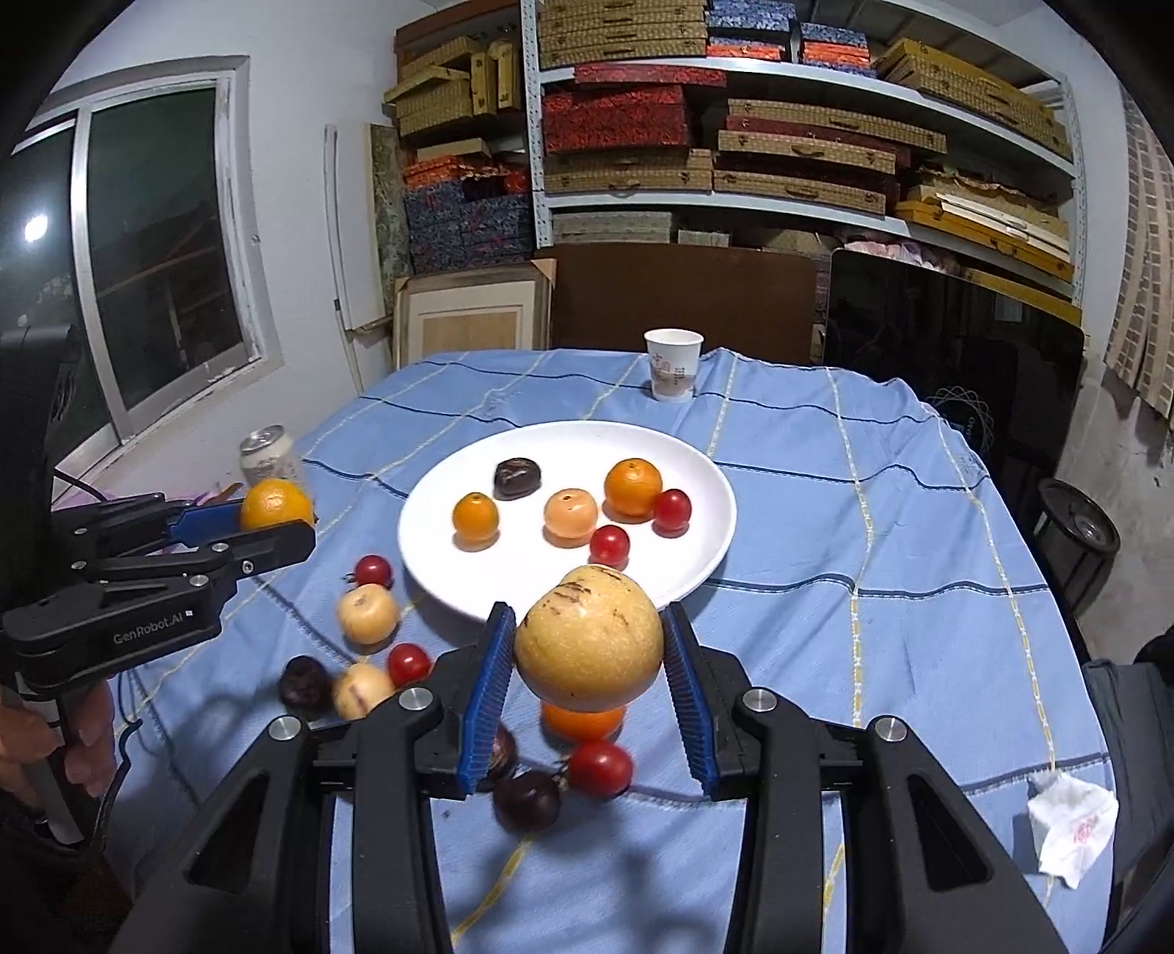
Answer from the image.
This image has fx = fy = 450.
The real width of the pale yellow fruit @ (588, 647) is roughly 38 mm.
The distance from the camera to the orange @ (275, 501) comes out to 159 mm.
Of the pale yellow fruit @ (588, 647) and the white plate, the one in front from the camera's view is the pale yellow fruit.
